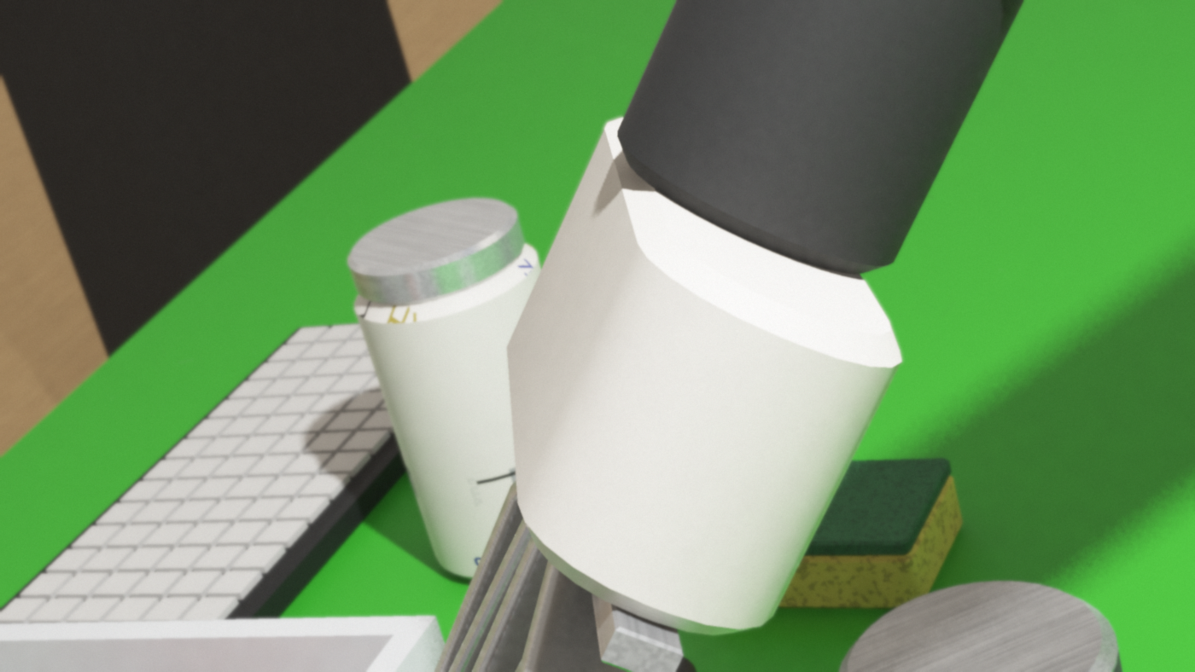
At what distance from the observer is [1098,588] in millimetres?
738

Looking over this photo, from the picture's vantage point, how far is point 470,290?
2.621ft

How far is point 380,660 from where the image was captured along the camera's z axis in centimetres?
66.5

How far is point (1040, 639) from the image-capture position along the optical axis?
2.155ft

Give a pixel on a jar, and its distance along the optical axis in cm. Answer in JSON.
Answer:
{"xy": [448, 357], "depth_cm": 80.2}

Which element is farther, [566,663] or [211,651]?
[211,651]

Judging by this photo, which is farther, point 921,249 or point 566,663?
point 921,249

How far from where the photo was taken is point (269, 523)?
0.914 metres

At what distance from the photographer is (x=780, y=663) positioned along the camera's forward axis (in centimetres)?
74.6

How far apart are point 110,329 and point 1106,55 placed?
1.480 metres

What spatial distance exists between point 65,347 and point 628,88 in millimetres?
2301

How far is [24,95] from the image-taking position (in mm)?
2328

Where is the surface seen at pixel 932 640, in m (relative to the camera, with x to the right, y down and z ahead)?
(0.103, 0.093, 0.671)

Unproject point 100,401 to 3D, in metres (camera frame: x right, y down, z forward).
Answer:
(-0.257, 0.034, 1.132)

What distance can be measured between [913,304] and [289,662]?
392mm

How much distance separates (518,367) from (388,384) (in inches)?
17.74

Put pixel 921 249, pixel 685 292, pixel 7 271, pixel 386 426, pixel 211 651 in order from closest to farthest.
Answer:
pixel 685 292 → pixel 211 651 → pixel 386 426 → pixel 921 249 → pixel 7 271

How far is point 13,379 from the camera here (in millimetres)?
3439
